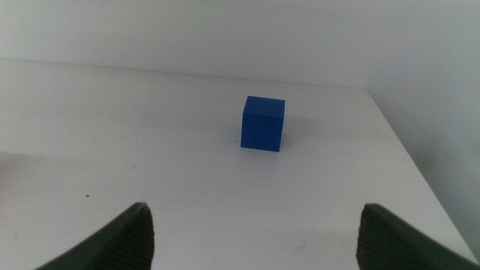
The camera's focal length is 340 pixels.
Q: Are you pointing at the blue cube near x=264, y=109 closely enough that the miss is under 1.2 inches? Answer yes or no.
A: No
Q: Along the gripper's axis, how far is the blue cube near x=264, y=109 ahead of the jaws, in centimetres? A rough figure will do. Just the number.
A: 31
